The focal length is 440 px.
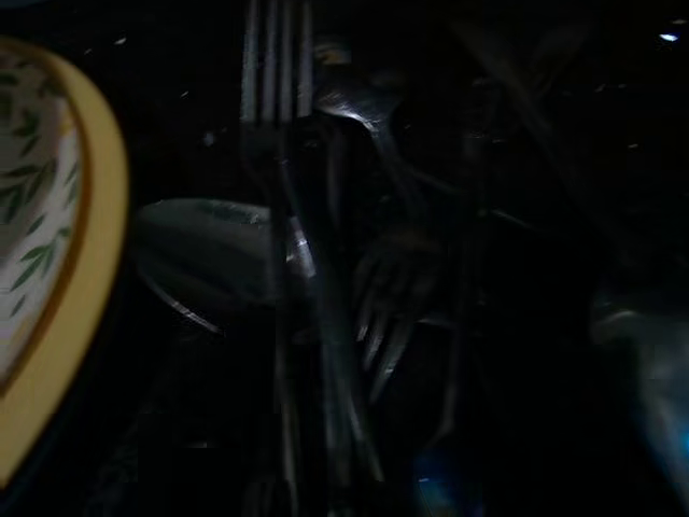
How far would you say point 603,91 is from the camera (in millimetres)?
167

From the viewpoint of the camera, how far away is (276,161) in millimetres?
122

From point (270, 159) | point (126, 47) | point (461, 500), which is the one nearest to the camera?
point (461, 500)

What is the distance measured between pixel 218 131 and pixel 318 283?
95mm

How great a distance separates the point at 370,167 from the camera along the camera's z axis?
122 millimetres

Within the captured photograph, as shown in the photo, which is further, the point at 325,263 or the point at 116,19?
the point at 116,19

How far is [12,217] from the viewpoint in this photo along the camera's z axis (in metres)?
0.132

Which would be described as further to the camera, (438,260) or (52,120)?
(52,120)

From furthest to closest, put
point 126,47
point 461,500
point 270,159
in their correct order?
point 126,47 > point 270,159 > point 461,500

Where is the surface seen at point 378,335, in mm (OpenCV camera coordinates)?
(7, 17, 94)

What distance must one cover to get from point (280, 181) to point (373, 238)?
3.1 cm

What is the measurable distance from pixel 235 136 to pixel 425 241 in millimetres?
94

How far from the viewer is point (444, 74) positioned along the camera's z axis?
0.174 m

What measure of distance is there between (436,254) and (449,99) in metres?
0.090

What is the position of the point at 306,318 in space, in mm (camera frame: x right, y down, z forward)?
(-9, 13, 98)

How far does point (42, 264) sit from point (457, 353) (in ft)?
0.367

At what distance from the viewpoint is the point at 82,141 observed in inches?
5.36

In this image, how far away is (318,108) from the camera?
0.158 meters

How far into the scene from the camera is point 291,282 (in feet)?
0.342

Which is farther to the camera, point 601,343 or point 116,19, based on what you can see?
point 116,19

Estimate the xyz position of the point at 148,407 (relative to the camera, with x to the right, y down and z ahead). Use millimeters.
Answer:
(-54, 41, 119)

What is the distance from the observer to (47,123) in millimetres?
143

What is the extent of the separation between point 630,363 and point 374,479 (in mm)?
57
